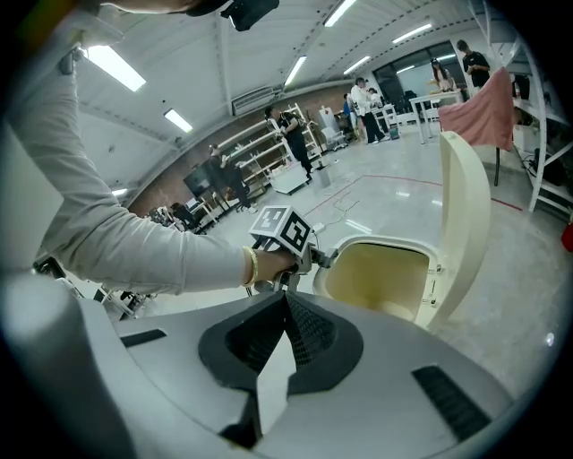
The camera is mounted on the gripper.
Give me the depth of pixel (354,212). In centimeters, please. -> 108.5 cm
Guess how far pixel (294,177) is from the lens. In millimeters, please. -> 2202 mm
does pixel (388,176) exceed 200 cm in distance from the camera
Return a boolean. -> False
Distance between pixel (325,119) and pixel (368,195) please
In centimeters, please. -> 418.1 cm
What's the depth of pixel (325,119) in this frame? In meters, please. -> 3.732 m
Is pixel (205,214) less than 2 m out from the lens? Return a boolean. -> False
